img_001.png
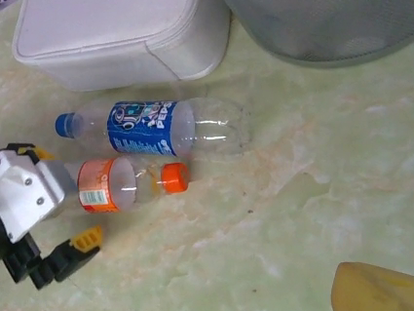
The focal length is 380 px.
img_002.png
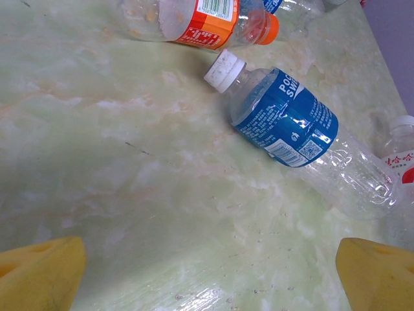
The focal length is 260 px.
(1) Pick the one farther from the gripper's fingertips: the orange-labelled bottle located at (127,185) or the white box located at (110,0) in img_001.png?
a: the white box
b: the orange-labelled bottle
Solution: a
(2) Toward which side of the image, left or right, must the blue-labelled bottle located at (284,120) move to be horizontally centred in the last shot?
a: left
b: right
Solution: a
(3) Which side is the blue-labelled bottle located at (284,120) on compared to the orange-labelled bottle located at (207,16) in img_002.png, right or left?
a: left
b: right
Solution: b
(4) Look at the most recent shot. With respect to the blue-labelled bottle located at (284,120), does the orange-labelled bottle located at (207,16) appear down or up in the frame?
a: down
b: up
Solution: b
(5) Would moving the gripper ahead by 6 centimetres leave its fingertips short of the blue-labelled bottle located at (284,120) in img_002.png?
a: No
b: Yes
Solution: b
